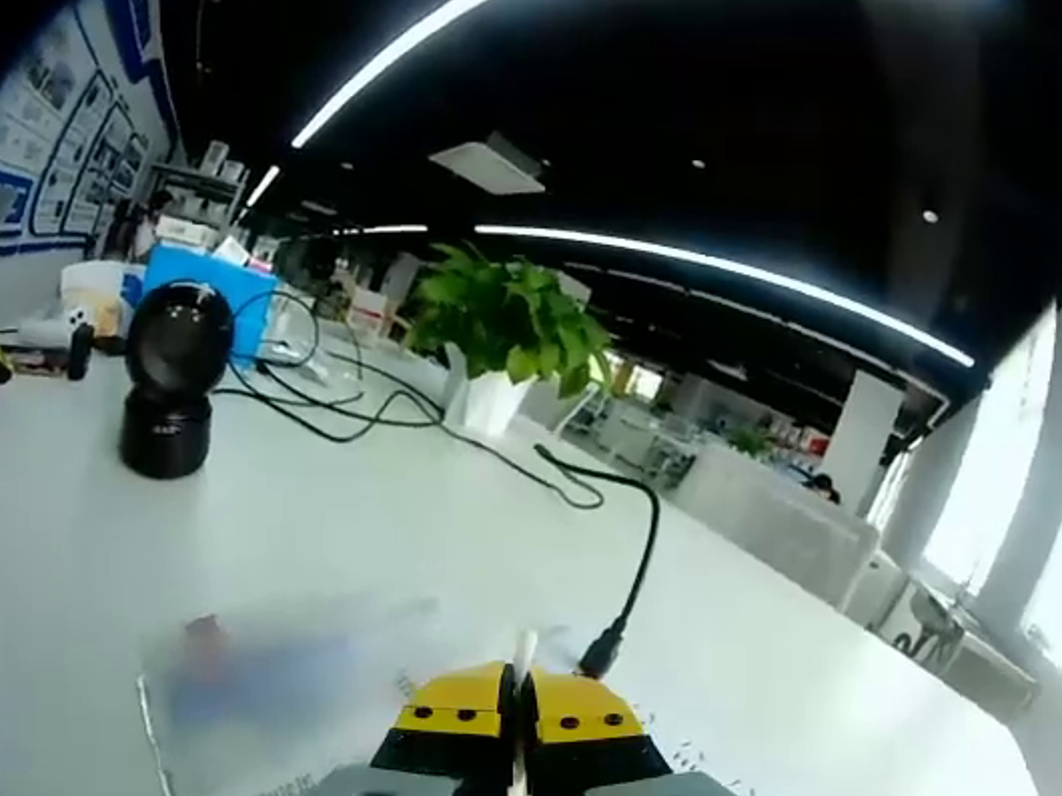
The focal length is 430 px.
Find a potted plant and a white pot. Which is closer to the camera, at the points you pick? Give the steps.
Potted plant: pixel (505, 323), depth ~ 62.7 cm
White pot: pixel (483, 404), depth ~ 70.5 cm
Compare the depths: 62.7 < 70.5
Closer to the camera: potted plant
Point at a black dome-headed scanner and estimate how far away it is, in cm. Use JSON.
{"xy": [181, 369], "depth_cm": 21.0}
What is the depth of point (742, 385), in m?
4.80
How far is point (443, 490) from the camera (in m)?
0.43
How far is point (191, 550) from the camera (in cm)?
18.1
